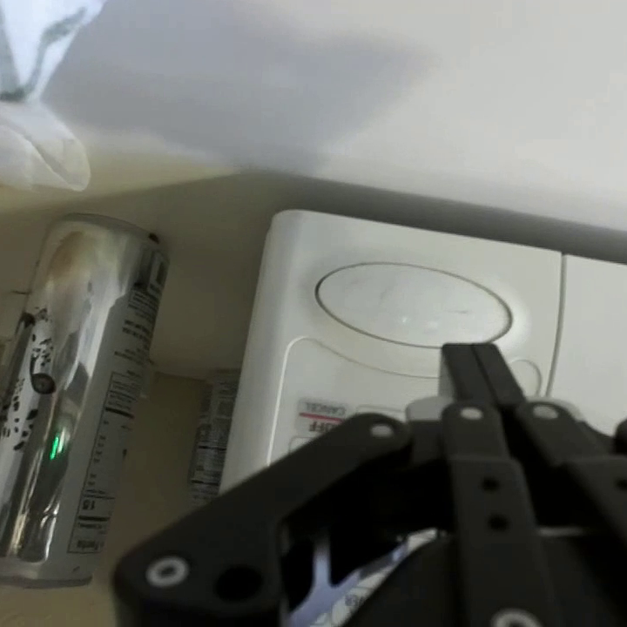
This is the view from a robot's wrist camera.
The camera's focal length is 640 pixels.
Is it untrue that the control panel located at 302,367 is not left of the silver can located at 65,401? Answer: No.
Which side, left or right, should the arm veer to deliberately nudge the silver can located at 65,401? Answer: Left.
